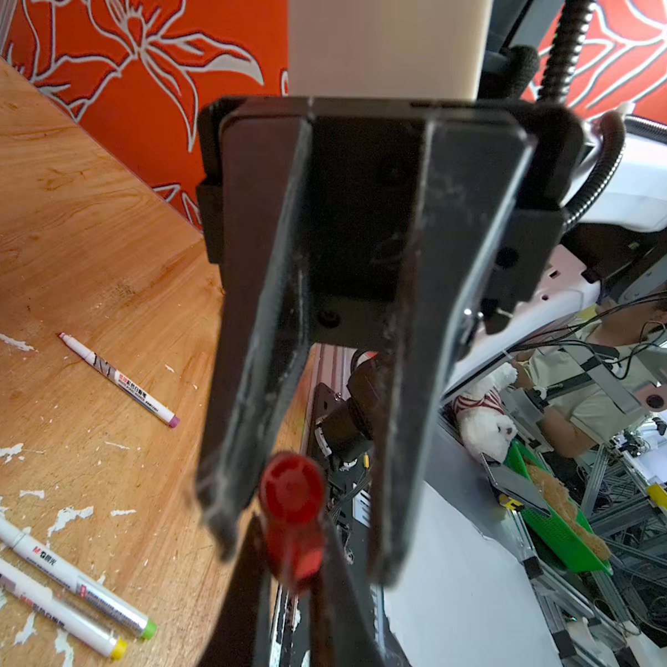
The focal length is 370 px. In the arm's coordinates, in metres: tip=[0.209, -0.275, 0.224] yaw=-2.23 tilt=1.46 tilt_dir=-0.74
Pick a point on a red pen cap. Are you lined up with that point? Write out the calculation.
Red pen cap: pixel (290, 508)
Where the gripper would land if lowered straight down: below the image
Offset right in the image ≈ -0.015 m
Offset up in the image ≈ -0.009 m (measured parallel to the ground, though from here the point appears above the landing spot)
Image right, in the arm's axes = (cos(yaw), sin(yaw)) = (cos(-2.23), sin(-2.23)) = (-0.612, -0.790)
Image up, in the arm's axes = (-sin(yaw), cos(yaw)) = (0.790, -0.612)
Move = offset right × image right + offset up × image up = -0.015 × (-0.612, -0.790) + (-0.009) × (0.790, -0.612) = (0.002, 0.017) m
Target = tip + move = (0.209, -0.275) + (0.002, 0.017) = (0.211, -0.258) m
Distance to move = √(0.002² + 0.017²) = 0.017 m
Lined up (within 0.02 m)? 0.017 < 0.02, so yes
